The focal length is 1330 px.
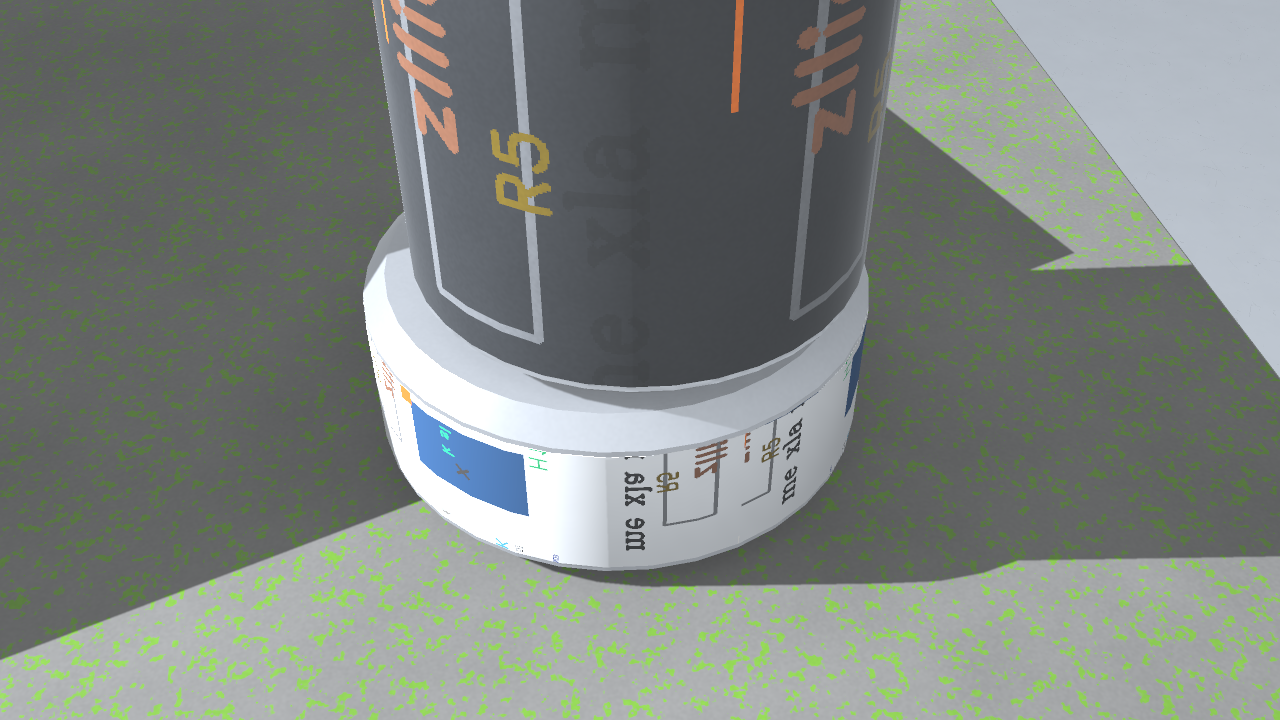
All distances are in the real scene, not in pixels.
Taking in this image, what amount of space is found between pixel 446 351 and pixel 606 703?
2.30 inches

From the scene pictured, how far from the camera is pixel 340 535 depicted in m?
0.222

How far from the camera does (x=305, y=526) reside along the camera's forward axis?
0.733 feet

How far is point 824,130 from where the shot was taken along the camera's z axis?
17.2 centimetres

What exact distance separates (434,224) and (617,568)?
0.063m

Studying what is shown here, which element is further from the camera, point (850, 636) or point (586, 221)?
point (850, 636)

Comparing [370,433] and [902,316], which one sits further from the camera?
[902,316]

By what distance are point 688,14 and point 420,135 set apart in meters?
0.045

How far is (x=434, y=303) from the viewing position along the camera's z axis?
20.1cm

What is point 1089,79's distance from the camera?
2.151 metres

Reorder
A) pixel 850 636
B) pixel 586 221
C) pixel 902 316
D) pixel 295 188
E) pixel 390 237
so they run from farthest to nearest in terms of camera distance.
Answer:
pixel 295 188
pixel 902 316
pixel 390 237
pixel 850 636
pixel 586 221

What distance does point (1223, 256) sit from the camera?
5.904 feet

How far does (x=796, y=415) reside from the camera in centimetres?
20.3

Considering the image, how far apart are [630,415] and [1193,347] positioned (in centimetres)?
12.6

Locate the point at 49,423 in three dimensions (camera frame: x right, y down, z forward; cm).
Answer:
(-10.8, 1.2, 24.2)

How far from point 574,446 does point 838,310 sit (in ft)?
0.149

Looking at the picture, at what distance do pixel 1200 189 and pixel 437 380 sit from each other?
6.327ft

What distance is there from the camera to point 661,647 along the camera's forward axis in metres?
0.205

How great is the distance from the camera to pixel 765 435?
0.200 meters

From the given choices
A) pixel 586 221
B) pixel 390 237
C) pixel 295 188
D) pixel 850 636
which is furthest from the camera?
pixel 295 188

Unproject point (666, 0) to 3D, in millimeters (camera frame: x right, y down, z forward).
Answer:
(3, -41, 150)

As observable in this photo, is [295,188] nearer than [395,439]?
No

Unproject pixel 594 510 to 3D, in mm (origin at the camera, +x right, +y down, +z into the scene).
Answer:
(-7, 23, 202)
